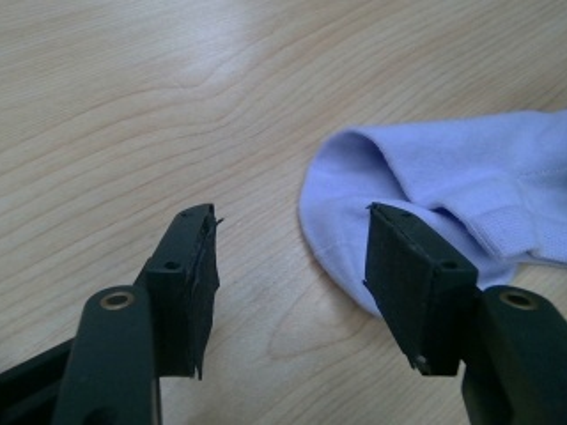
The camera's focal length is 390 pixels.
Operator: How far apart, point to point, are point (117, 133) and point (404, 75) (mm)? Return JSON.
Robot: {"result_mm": 143}
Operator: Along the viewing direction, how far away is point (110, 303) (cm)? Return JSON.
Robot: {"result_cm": 6.5}
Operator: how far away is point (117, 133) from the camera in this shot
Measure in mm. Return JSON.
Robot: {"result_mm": 161}
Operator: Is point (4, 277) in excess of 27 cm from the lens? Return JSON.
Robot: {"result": false}
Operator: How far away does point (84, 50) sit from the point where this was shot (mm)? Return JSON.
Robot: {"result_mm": 186}
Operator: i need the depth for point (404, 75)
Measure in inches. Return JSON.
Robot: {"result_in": 7.9}
